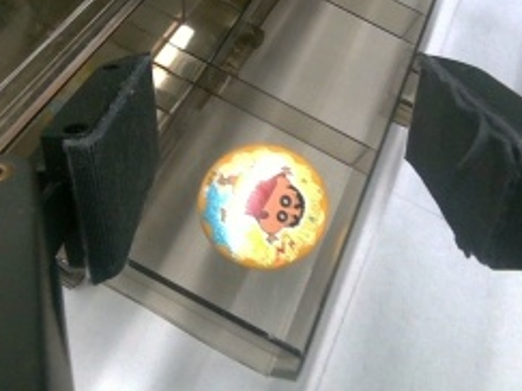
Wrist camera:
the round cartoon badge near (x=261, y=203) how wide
About 4.3 cm
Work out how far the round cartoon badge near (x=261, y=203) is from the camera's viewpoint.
About 15.6 cm
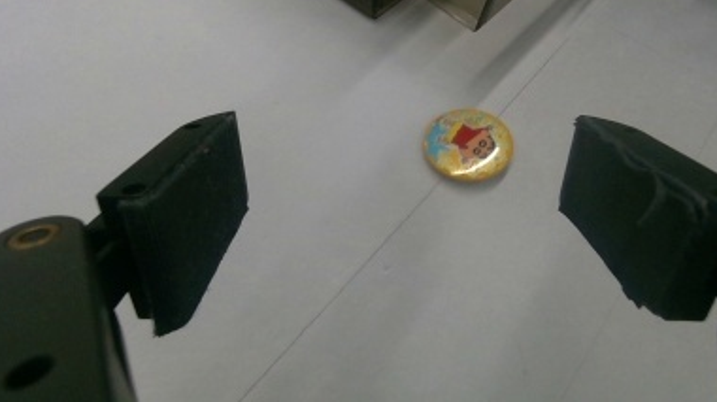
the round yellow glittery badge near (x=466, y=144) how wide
About 4.3 cm
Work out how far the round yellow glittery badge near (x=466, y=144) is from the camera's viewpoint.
About 20.1 cm
